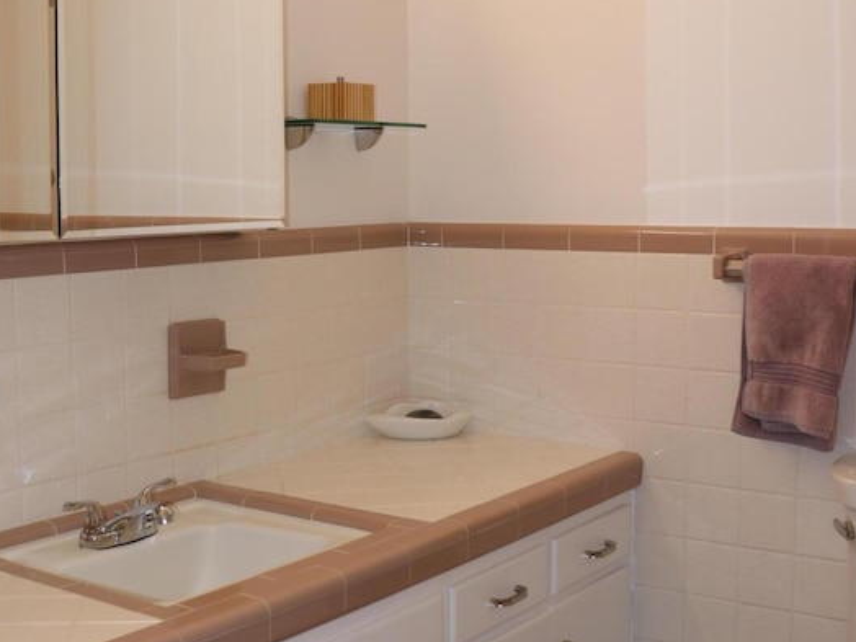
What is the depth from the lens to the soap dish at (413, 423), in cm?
290.2
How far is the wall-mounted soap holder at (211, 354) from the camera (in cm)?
251.4
